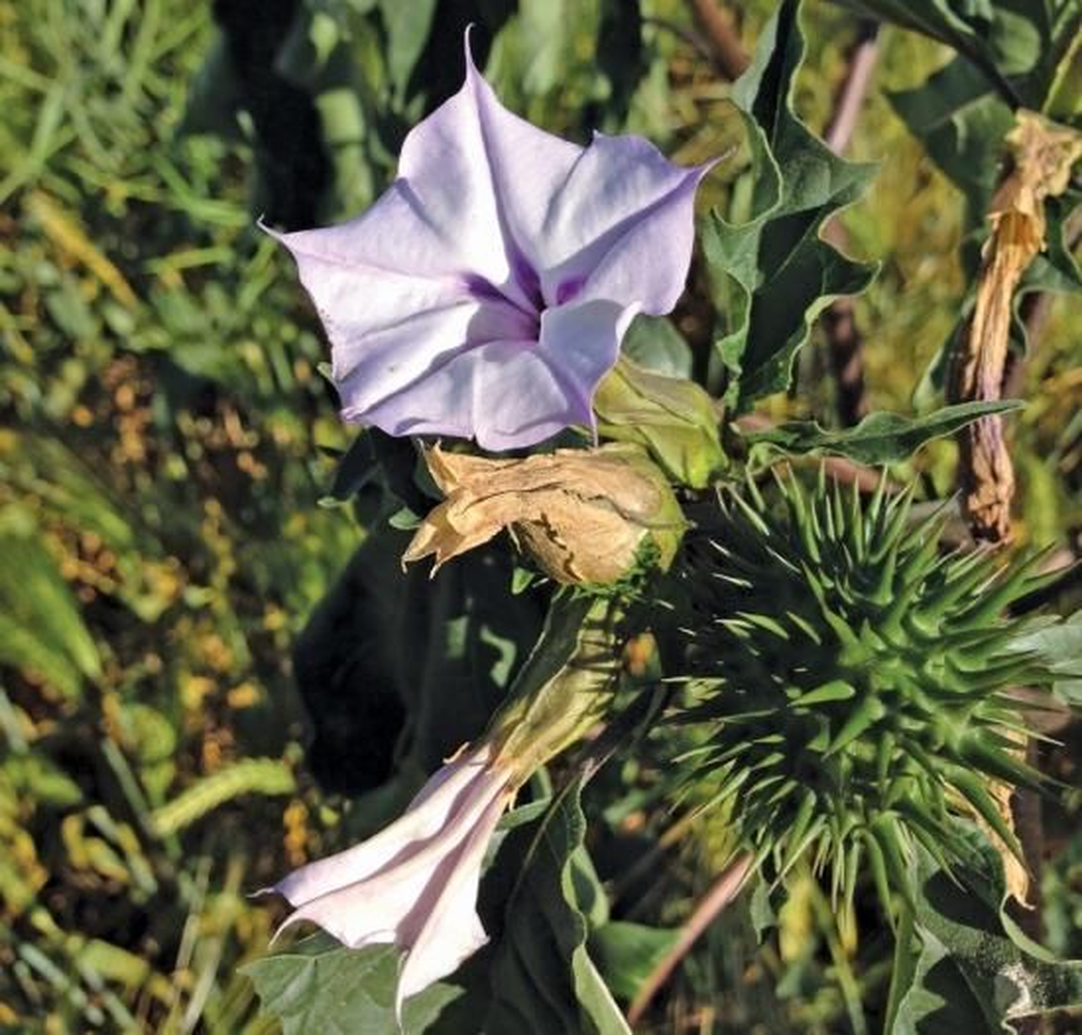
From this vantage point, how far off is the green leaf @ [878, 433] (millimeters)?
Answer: Depth: 315 mm.
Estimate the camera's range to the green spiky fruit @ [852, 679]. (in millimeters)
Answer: Somewhere near 296 mm.
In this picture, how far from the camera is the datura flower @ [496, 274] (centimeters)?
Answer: 29.5 cm.
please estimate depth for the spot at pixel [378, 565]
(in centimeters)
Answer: The depth is 41.5 cm.
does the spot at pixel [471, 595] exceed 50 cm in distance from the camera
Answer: no
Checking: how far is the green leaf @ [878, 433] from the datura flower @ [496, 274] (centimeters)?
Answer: They're about 6.0 cm apart.
